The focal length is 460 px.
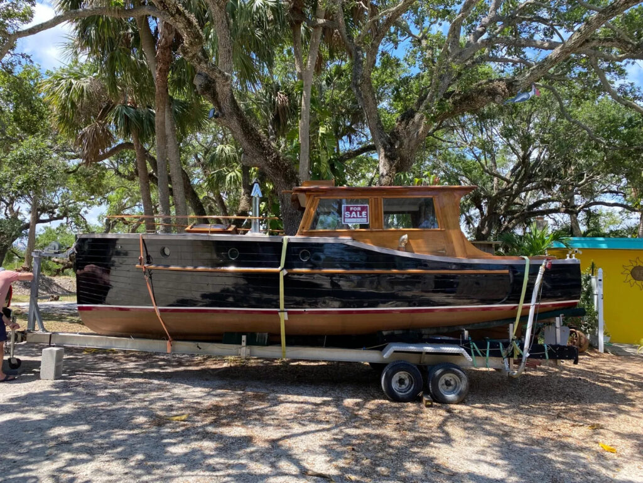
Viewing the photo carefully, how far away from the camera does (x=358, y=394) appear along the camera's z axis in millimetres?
5688

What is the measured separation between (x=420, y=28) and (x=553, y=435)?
972 centimetres

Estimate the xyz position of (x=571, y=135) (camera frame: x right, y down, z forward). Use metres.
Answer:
(7.87, -3.34, 14.36)

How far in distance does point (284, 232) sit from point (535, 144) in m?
13.5

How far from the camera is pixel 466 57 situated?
29.6 ft

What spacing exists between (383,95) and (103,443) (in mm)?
14603

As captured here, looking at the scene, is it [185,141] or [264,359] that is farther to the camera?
[185,141]

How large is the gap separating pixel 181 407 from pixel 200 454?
124 centimetres

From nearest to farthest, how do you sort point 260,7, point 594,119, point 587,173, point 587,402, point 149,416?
point 149,416 < point 587,402 < point 260,7 < point 594,119 < point 587,173

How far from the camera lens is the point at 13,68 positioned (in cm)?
921

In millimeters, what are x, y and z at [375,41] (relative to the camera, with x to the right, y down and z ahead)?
(1056, -3887, 8852)

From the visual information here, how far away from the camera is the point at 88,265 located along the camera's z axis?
579 centimetres

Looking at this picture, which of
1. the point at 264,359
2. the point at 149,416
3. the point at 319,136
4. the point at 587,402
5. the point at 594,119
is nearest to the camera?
the point at 149,416

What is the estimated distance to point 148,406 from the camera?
4844mm

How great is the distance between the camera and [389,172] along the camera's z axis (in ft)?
30.4

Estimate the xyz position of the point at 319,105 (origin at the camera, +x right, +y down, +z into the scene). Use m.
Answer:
(-0.04, -3.67, 12.34)

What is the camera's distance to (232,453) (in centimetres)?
379

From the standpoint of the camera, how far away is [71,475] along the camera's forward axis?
3322 mm

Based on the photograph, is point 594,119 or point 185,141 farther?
point 185,141

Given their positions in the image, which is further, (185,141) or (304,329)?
(185,141)

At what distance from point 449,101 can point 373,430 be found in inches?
259

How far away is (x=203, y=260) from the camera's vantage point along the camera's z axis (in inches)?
215

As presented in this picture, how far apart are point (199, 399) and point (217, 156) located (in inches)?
414
